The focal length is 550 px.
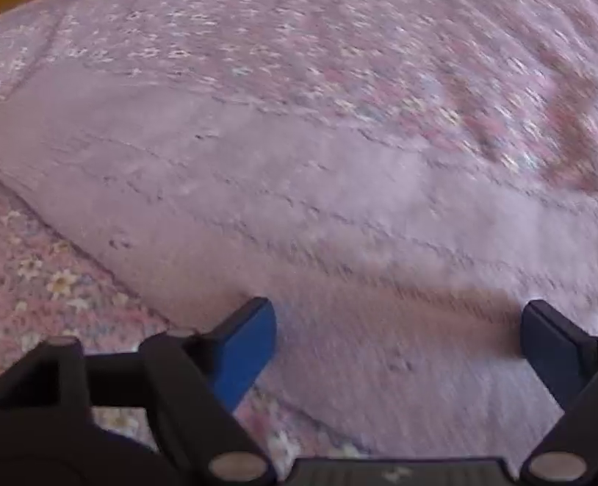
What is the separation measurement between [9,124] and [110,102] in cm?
5.3

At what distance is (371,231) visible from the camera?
18.7cm

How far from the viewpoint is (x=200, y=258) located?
0.180m

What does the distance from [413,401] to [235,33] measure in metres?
0.224

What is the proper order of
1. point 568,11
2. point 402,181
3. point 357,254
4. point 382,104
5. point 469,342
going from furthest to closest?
point 568,11, point 382,104, point 402,181, point 357,254, point 469,342

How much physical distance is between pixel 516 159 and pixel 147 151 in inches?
6.04

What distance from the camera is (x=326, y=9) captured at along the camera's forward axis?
31.0 cm

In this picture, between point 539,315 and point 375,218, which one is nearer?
point 539,315

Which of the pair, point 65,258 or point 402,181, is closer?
point 65,258

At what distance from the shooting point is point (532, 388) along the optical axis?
0.145 metres

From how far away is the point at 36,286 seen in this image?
0.569 ft

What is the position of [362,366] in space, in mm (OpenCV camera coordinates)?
(17, 35, 154)

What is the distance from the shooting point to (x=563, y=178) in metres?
0.207

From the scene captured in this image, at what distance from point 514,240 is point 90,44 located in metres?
0.250

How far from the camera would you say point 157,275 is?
0.176 meters

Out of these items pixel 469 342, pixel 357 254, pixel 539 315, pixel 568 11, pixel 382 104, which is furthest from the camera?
pixel 568 11

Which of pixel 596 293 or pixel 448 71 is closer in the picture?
pixel 596 293

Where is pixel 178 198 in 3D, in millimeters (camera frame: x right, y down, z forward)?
(-44, -15, 198)

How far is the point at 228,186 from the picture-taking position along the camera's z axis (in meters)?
0.202

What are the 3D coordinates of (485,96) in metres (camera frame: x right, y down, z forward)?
(0.088, -0.070, 0.245)

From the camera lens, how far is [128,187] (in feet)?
0.668

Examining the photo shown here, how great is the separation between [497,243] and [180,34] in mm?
210

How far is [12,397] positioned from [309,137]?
6.51 inches
